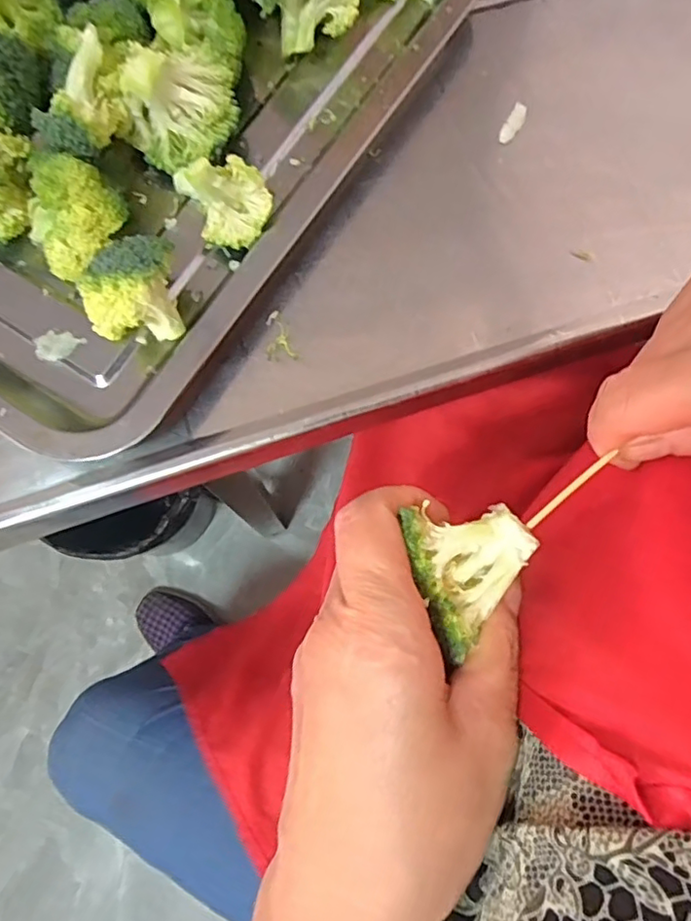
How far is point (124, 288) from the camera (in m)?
0.222
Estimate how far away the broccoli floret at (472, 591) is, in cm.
19.2
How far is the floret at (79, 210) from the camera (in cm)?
24.6
